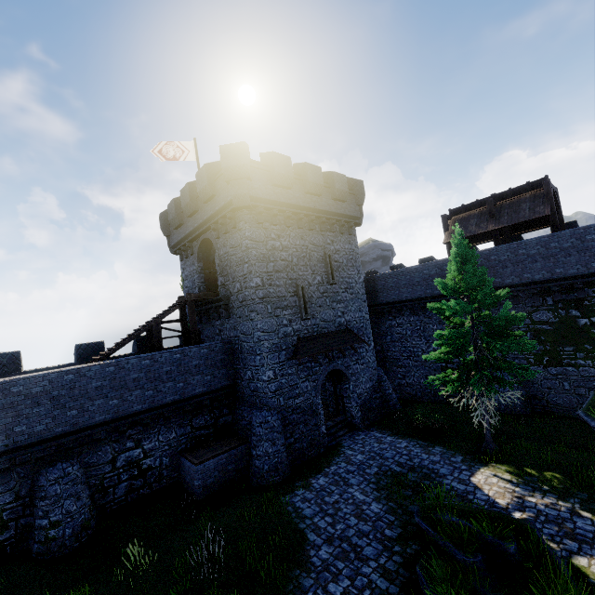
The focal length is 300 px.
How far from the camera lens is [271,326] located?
16.1 m

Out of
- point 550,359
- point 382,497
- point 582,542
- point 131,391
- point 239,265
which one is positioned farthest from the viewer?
point 550,359

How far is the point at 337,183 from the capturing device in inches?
786

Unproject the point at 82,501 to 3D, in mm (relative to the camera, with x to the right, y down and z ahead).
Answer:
(-8670, 8221, 11984)

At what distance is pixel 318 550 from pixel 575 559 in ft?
22.9

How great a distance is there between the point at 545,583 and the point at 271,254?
1500 centimetres

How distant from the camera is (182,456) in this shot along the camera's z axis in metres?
15.0

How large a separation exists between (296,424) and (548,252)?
1739cm

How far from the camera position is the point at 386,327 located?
26.0 meters

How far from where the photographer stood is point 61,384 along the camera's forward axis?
12422 mm

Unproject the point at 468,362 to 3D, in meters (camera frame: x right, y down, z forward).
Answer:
(7.97, 3.02, 13.89)

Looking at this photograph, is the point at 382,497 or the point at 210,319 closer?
the point at 382,497

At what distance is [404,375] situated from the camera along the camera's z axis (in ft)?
81.8

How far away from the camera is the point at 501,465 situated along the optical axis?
41.6 ft

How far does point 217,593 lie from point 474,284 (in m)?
14.5

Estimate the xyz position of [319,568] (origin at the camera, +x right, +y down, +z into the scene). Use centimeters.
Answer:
(64, 800, 878)

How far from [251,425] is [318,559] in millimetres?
7088

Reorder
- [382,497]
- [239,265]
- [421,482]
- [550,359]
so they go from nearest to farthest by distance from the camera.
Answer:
1. [382,497]
2. [421,482]
3. [239,265]
4. [550,359]

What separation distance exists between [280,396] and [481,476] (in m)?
9.38

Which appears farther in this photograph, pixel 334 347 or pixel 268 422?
pixel 334 347

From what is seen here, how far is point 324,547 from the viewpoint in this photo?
959 cm

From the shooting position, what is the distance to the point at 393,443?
16047 millimetres

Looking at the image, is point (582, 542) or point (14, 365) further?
point (14, 365)
